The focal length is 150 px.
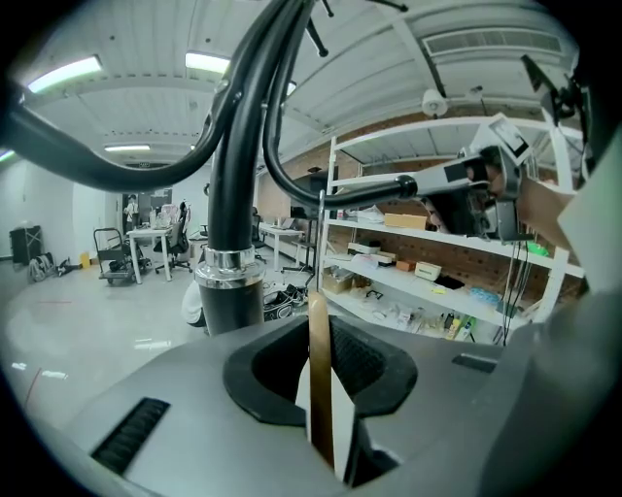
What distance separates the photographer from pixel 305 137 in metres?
2.788

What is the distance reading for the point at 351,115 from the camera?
6.481 ft

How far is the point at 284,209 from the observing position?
3.721 meters

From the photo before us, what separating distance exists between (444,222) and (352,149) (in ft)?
5.528

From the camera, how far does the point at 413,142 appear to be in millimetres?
1030

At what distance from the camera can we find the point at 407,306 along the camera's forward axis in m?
1.381

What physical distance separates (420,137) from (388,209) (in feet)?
2.962

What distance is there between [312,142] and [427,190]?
3207 mm

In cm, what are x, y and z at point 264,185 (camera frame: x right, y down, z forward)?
(-165.6, -206.3, 463.4)

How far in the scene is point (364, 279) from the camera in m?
1.696

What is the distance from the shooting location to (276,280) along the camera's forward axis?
229.4 cm

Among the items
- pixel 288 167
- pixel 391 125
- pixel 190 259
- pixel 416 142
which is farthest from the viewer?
pixel 288 167

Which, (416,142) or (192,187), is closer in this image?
(416,142)

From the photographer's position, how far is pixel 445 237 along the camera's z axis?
77.0 cm

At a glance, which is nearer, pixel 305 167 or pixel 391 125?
pixel 391 125

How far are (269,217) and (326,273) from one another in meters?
3.256

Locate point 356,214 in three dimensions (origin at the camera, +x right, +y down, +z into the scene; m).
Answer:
(0.481, -0.368, 1.601)

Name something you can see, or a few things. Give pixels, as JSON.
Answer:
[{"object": "rack pole", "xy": [230, 193]}]
